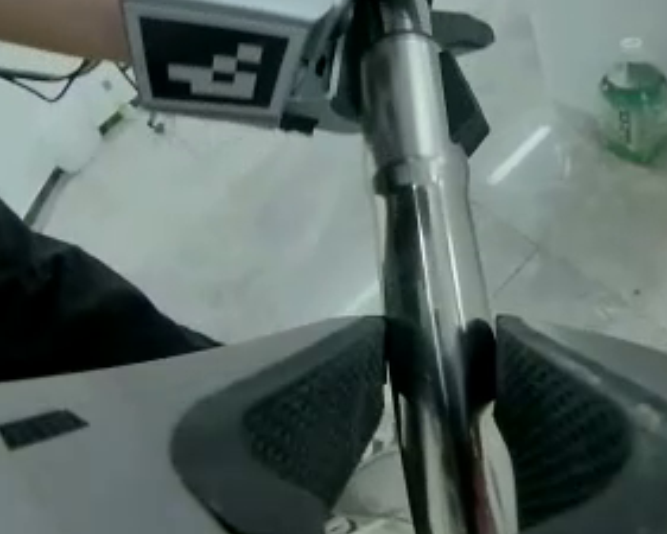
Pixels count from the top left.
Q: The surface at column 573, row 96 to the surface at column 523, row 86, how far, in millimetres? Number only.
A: 152
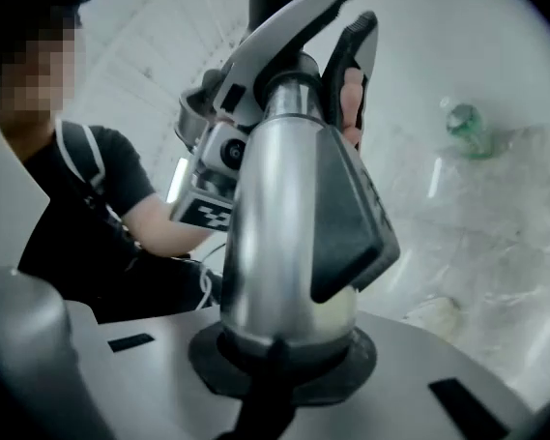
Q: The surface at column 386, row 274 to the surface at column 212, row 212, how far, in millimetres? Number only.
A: 620
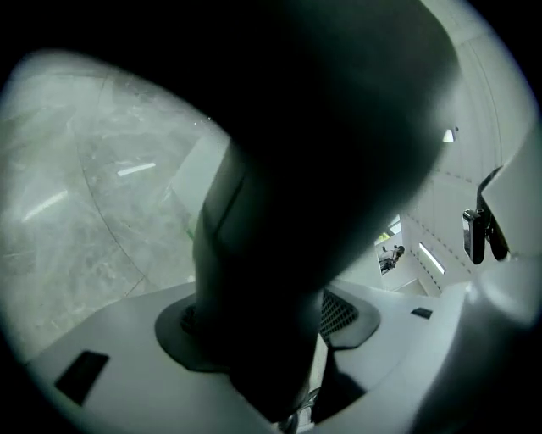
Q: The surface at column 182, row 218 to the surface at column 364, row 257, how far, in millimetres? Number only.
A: 713
